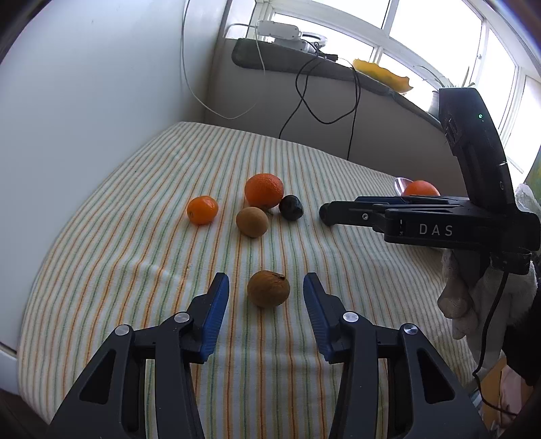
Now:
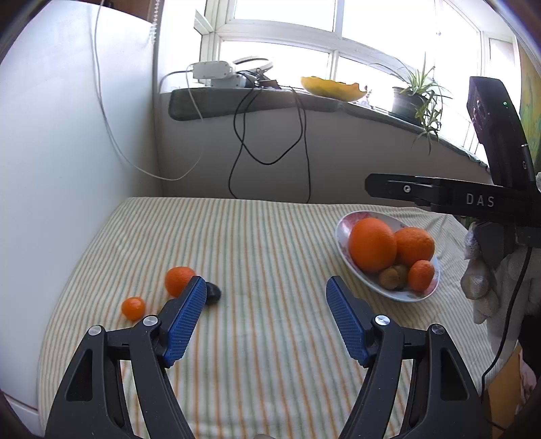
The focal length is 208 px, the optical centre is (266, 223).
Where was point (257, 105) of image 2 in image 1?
[319, 71]
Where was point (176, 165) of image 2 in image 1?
[226, 109]
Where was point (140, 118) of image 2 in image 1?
[205, 54]
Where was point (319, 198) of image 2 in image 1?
hidden
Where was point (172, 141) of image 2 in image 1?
[227, 84]
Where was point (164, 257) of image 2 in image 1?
[233, 172]
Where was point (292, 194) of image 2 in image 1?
hidden
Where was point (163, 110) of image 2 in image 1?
[225, 53]
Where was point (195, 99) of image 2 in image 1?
[261, 51]
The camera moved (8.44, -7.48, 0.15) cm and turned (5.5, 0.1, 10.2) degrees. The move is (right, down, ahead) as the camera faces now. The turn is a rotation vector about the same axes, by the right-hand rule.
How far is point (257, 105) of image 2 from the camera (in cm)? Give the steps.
Same point in image 1: (319, 71)
Lens distortion: too large to triangulate
Depth by eye ≈ 42.4 cm
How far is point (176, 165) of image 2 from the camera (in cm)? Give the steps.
Same point in image 1: (226, 109)
Lens distortion: too large to triangulate
Depth by eye ≈ 50.0 cm
